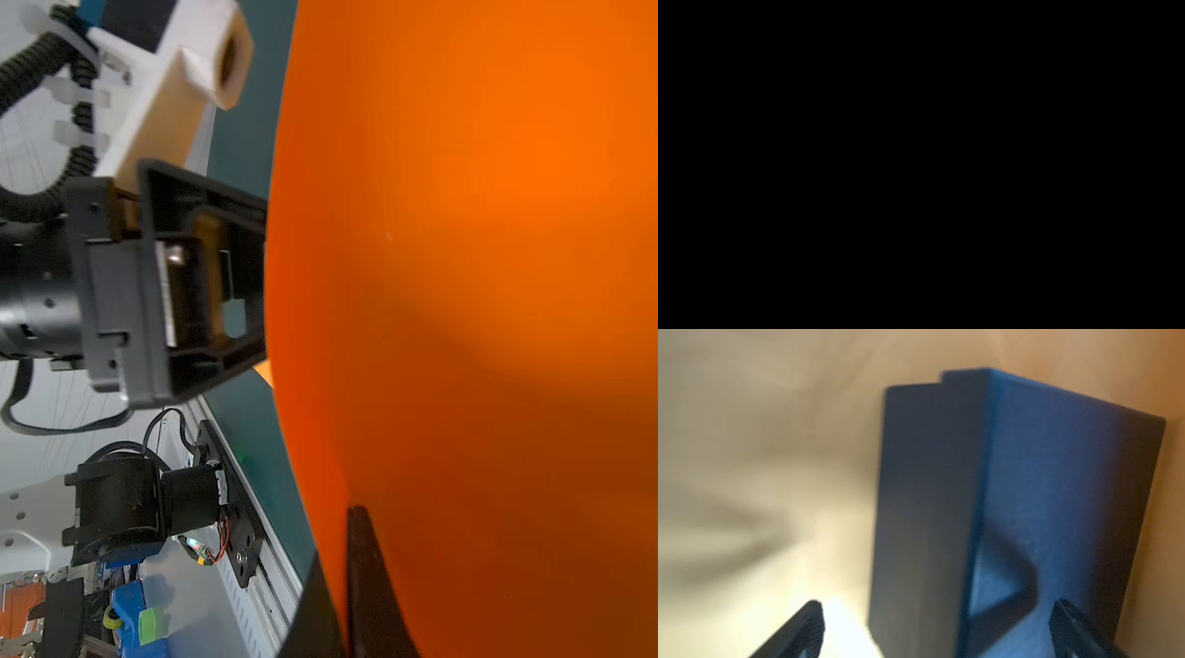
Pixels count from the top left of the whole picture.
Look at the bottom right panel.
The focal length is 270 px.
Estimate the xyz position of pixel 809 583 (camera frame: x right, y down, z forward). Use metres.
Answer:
(-0.053, 0.040, 0.133)

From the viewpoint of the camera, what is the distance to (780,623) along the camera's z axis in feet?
0.430

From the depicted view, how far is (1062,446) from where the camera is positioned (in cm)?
8.8

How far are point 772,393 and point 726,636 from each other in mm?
96

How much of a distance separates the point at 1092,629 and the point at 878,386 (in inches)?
4.70

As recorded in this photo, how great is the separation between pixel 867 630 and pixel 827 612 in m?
0.026

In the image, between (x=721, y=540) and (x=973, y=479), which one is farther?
(x=721, y=540)

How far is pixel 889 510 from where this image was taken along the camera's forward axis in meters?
0.124

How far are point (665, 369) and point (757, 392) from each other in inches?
0.98

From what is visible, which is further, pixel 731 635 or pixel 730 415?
pixel 731 635

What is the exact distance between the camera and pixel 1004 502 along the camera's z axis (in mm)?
79

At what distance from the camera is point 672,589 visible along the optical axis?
0.106m

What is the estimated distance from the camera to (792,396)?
0.108m

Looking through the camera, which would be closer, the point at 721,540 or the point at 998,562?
the point at 998,562

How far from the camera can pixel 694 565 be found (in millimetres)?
107

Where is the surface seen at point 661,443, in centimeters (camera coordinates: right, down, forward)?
(-8.6, -1.6, 9.2)

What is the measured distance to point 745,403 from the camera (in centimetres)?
10.1
